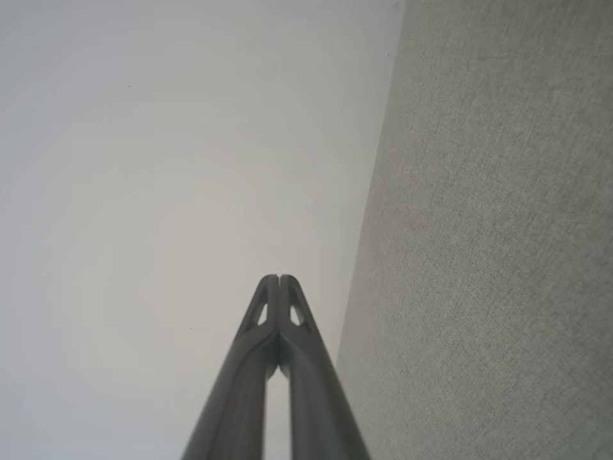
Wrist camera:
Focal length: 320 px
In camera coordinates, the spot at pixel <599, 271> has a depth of 5.1 in.
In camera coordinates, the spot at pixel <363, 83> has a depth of 20.1 in.
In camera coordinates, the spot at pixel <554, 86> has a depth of 5.7 in.
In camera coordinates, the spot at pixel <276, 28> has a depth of 18.0 in.
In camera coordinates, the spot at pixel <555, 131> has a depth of 5.7 in.
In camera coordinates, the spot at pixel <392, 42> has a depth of 19.3 in.
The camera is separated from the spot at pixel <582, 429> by 5.3 in.
